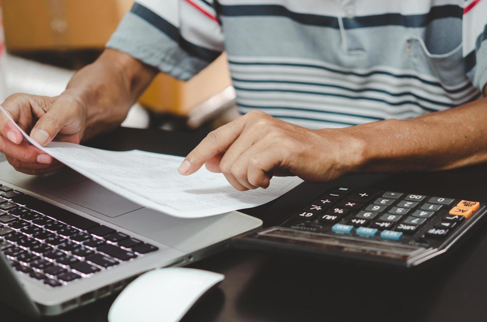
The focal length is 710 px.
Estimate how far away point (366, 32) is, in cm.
92.5
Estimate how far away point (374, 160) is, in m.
0.696
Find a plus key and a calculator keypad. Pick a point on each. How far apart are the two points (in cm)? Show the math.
Plus key: at (362, 195), depth ~ 61.8 cm
Calculator keypad: at (384, 216), depth ~ 56.8 cm
Offset across the image ~ 1.7 cm
Depth offset = 61.8 - 56.8 = 5.0 cm
Distance = sqrt(offset across the image**2 + depth offset**2) = sqrt(1.7**2 + 5.0**2) = 5.3 cm
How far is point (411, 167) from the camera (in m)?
0.727
